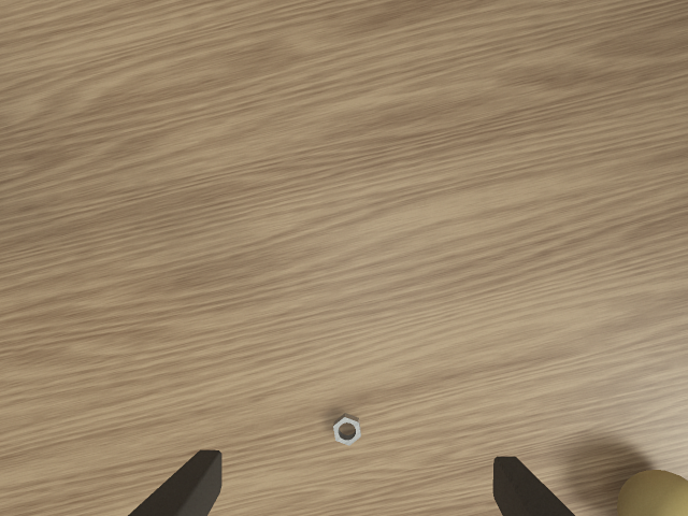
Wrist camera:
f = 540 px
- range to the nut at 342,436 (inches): 10.7
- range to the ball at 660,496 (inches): 9.4
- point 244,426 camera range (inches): 11.0
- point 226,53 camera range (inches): 10.6
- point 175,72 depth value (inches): 10.7
